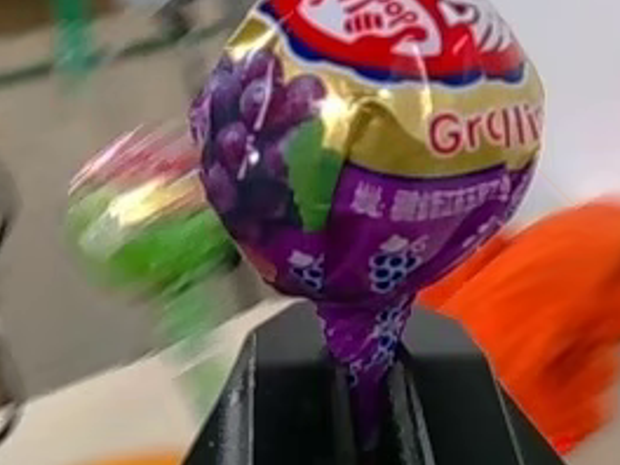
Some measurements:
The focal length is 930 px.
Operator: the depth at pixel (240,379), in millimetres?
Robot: 78 mm
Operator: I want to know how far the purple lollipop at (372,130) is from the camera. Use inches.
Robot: 2.8 in
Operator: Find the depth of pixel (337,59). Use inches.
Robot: 2.9 in
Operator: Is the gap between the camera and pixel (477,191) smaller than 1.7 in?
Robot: no
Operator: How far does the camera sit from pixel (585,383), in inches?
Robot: 21.9 in
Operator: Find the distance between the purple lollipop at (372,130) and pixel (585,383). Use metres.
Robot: 0.522 m
